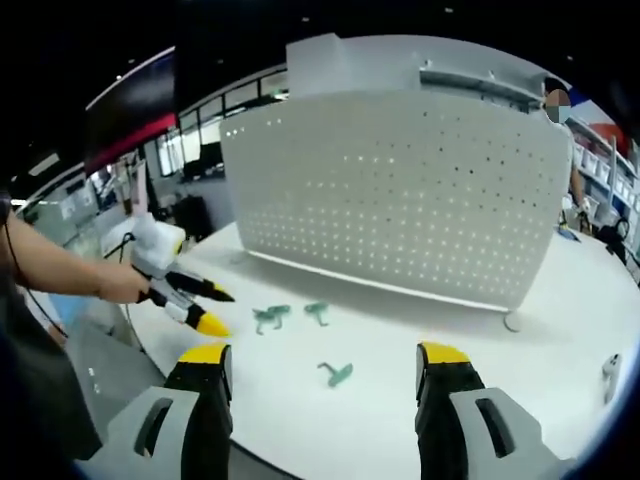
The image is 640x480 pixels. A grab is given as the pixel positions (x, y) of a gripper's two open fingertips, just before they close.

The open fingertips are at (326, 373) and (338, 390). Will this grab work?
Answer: Yes

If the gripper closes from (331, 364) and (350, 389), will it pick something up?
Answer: Yes

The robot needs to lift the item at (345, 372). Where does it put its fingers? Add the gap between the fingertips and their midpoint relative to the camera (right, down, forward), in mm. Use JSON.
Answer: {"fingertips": [[334, 369], [348, 384]], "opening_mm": 31, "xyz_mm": [25, 183, 259]}

